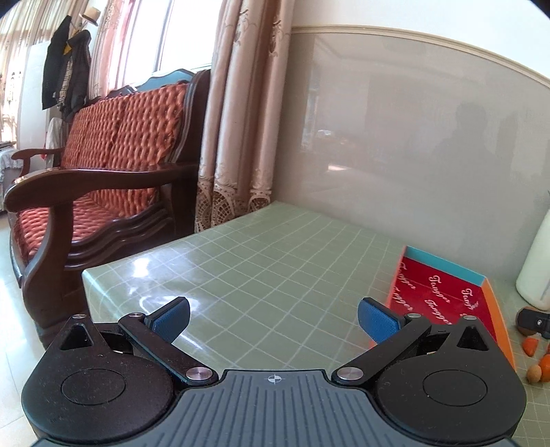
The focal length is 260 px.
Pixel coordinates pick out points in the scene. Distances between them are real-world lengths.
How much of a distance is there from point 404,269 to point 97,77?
1985 millimetres

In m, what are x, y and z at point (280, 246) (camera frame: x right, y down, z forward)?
(0.009, 0.015, 0.442)

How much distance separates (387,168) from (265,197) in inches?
13.16

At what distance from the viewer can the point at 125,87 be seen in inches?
38.09

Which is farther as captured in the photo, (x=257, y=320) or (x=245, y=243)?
(x=245, y=243)

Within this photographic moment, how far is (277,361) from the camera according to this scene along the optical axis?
21.7 centimetres

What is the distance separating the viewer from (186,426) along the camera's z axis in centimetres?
4.1

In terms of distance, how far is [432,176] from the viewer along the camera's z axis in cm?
51.1

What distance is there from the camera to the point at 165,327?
0.099m

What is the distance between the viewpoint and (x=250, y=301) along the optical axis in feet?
0.960

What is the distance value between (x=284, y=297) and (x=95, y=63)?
201.8 cm

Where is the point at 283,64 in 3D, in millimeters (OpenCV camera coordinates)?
(22, -455, 563)

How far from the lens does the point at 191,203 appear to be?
29.15 inches

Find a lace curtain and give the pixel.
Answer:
(237, 138)

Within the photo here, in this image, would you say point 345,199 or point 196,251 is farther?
point 345,199

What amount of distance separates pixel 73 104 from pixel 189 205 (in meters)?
1.535

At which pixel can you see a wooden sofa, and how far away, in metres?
(103, 172), 0.466 metres

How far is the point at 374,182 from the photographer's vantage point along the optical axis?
592mm

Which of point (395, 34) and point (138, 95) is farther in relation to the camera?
point (138, 95)
